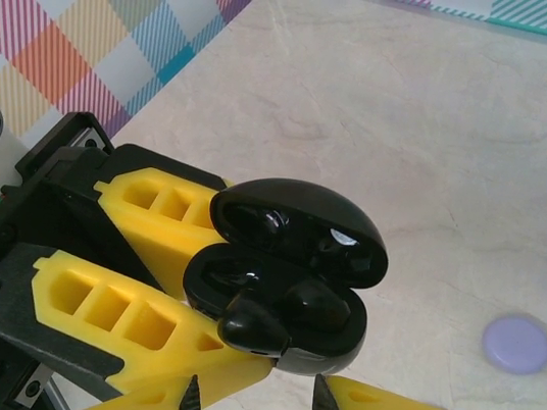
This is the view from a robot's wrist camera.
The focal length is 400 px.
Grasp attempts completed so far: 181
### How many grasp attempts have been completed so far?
So far, 181 grasp attempts have been completed.

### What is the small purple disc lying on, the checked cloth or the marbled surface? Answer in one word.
Surface

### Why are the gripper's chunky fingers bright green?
They aren't green; the gripper's fingers are yellow.

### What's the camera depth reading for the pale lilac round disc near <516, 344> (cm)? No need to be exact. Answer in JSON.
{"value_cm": 34}

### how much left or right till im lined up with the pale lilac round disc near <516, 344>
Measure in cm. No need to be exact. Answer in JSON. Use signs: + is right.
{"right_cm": 23}

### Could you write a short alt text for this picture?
A yellow and black robotic gripper at an open, glossy black earbud case above a pale marbled surface.

